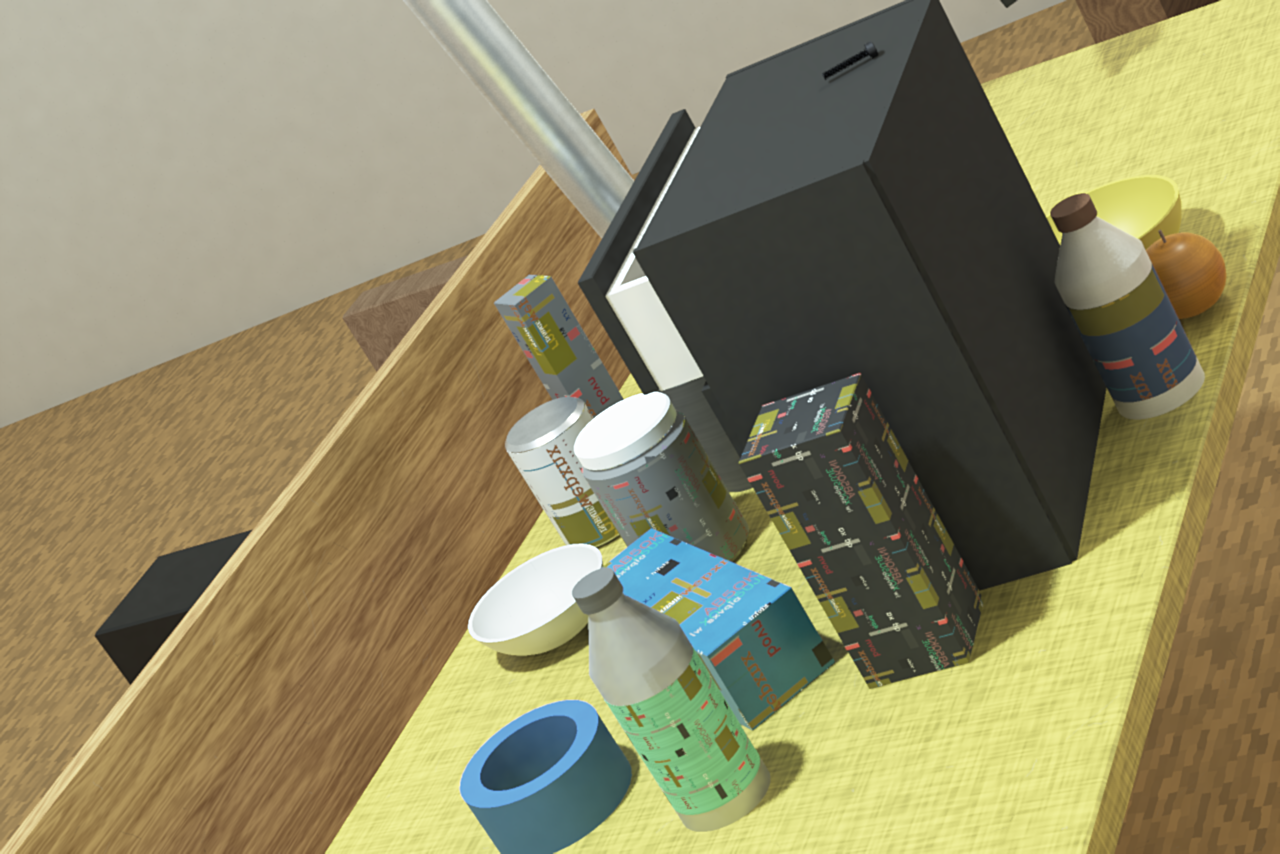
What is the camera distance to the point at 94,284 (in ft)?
19.754

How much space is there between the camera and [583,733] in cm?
160.9

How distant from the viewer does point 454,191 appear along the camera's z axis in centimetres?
560.7

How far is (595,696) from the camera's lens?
5.740 feet

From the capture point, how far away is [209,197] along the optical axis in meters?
5.791

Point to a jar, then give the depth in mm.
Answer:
(658, 477), 1774 mm

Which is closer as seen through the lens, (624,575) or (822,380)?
(822,380)

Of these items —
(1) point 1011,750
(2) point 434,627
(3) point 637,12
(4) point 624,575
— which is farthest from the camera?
(3) point 637,12

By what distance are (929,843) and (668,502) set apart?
0.453 m

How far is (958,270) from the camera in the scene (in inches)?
60.78

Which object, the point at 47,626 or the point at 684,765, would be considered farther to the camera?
the point at 47,626

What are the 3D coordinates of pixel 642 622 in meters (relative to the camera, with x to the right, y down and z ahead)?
(0.002, 0.121, 1.479)

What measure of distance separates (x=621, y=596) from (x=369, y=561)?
695 millimetres

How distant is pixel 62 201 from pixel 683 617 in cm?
456.7

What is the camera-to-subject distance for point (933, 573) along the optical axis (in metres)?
1.529

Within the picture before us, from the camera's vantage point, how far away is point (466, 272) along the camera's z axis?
7.742 ft

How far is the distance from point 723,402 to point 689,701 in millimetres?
208

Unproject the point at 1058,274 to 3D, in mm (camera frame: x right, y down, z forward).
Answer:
(292, -106, 1667)
